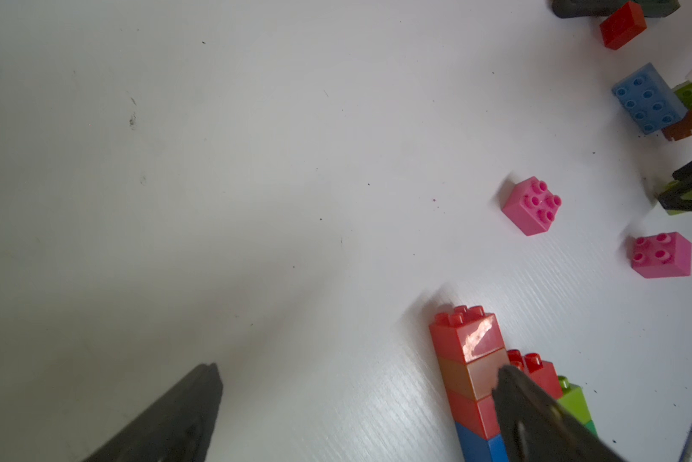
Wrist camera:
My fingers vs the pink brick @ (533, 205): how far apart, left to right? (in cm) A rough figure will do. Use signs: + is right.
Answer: 14
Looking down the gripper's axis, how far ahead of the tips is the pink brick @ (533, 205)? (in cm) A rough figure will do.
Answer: 14
